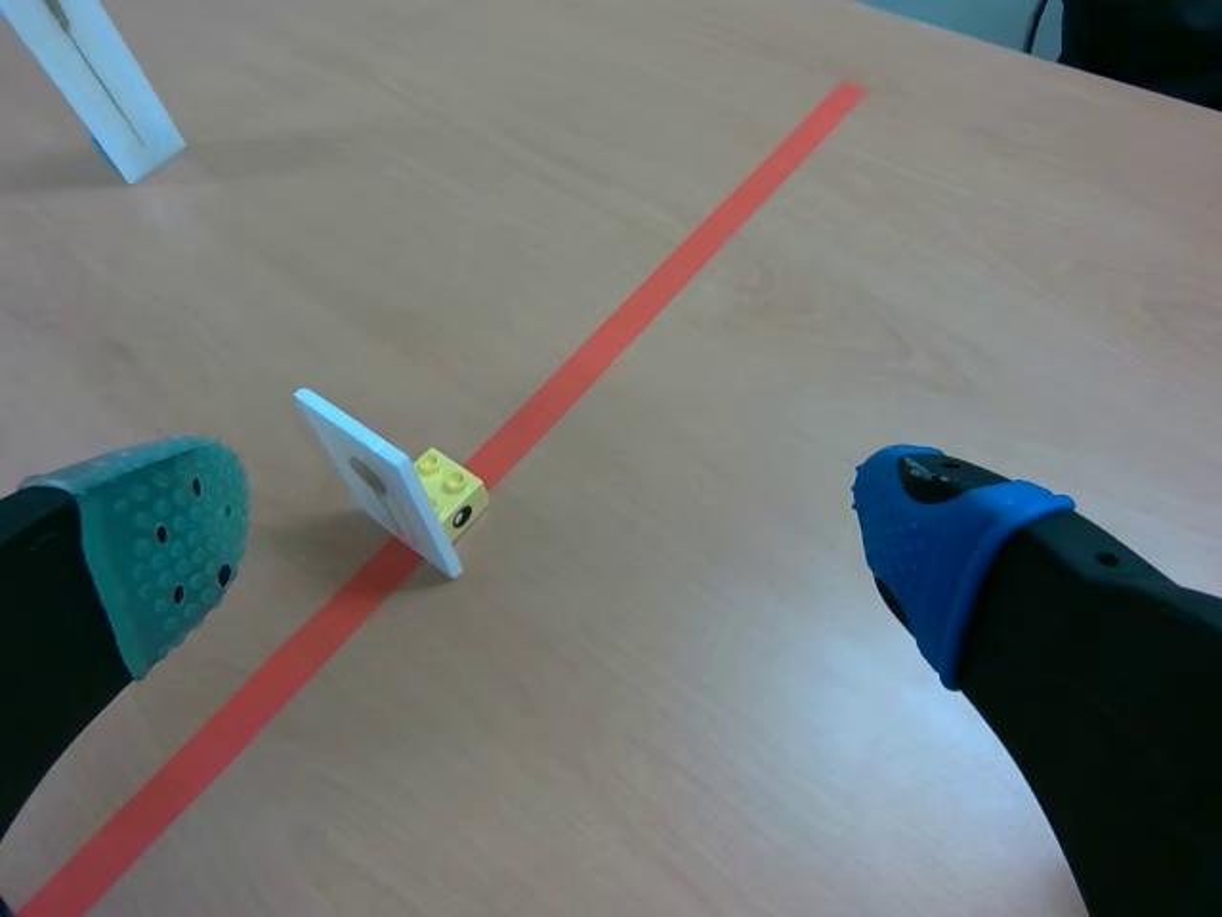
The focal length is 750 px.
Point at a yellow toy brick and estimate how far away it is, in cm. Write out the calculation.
Location: (455, 491)
Opposite edges: (432, 450), (471, 520)
Size in pixels = √((471 − 432)² + (520 − 450)²) = 80 px
Actual size ≈ 3.6 cm
Distance = focal length × actual size ÷ size in pixels = 750 × 3.6 ÷ 80 = 33.8 cm
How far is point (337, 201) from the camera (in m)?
0.459
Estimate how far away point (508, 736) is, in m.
0.290
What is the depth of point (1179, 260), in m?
0.409
